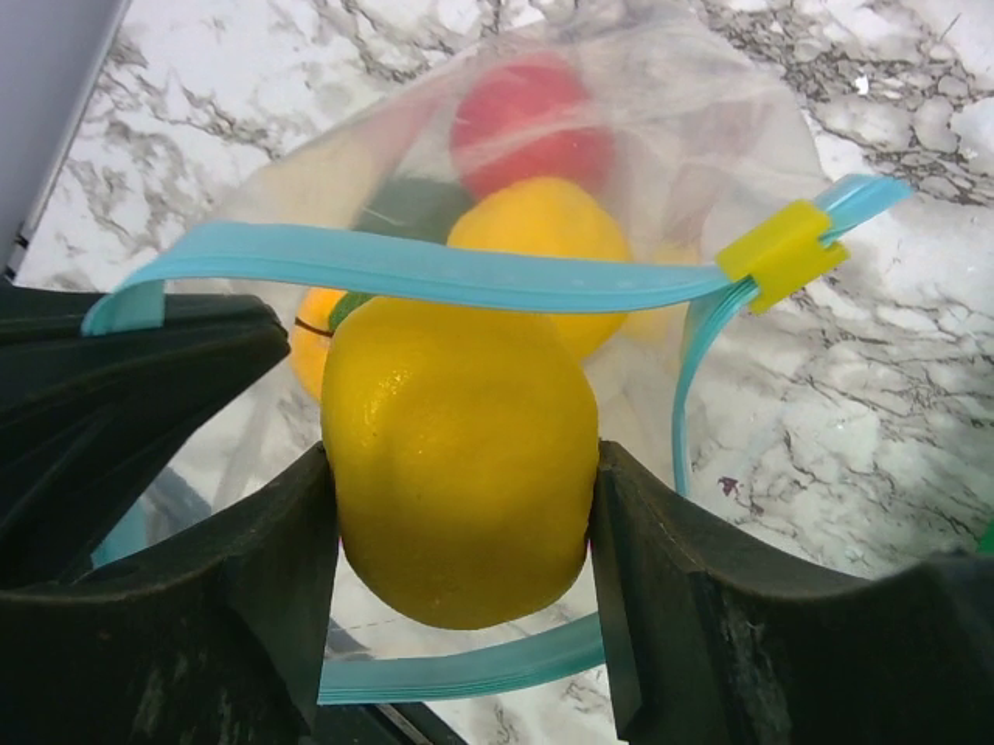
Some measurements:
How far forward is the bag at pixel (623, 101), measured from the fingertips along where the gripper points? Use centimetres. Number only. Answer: 22.5
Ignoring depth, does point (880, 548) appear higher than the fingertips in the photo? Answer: no
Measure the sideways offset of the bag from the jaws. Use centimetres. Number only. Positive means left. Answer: -6.9
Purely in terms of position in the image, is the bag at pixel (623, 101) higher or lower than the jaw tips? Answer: higher
